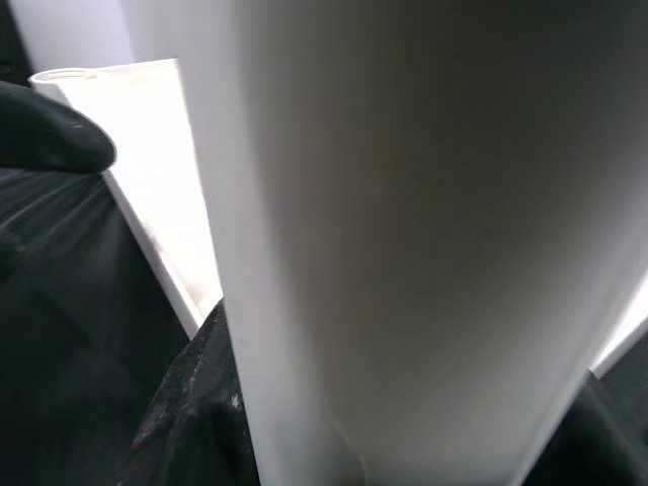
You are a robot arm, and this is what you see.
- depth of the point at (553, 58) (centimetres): 4
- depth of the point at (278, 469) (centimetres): 6
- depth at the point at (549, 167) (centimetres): 5
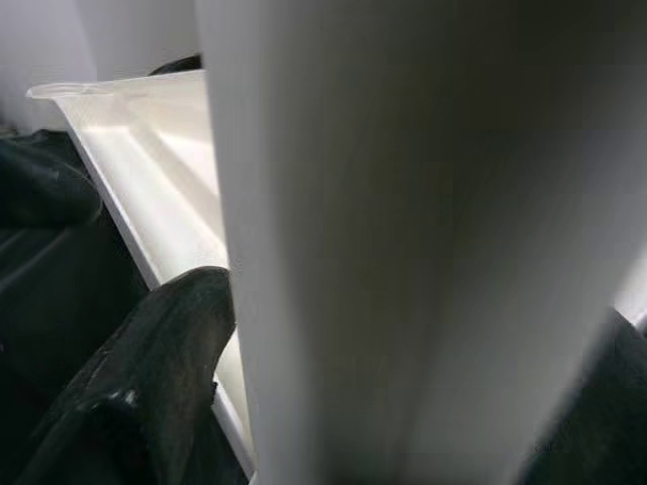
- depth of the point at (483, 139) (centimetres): 4
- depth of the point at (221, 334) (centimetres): 8
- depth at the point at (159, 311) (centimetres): 7
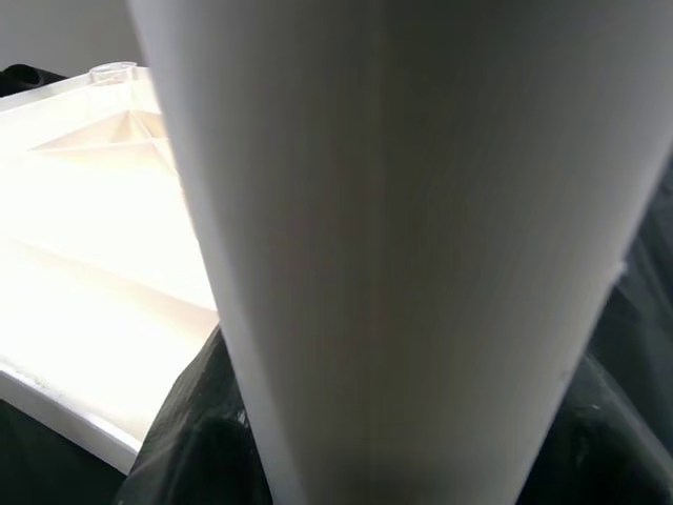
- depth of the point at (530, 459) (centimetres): 6
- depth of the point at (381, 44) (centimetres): 4
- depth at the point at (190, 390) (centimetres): 6
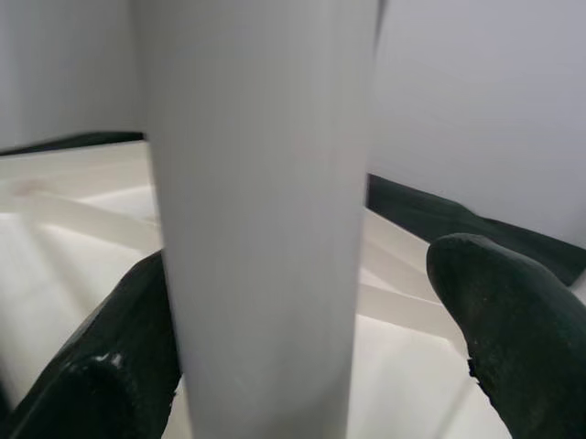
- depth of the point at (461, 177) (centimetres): 50
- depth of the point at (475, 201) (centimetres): 50
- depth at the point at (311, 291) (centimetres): 6
